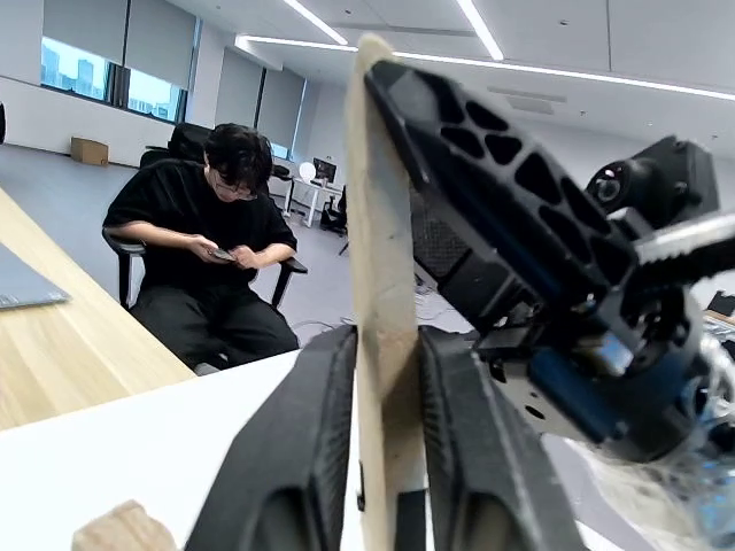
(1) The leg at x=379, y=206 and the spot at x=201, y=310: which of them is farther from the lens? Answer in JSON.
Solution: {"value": "spot at x=201, y=310"}
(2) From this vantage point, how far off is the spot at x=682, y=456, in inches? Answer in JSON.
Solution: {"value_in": 4.6}
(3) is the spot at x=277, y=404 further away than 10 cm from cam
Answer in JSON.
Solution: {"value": false}
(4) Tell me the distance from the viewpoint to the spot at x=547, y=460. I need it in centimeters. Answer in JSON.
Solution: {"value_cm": 5.6}
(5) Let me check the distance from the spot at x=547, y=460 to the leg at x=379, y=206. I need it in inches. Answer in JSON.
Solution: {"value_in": 2.6}
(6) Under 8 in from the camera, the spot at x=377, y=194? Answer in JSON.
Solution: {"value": true}
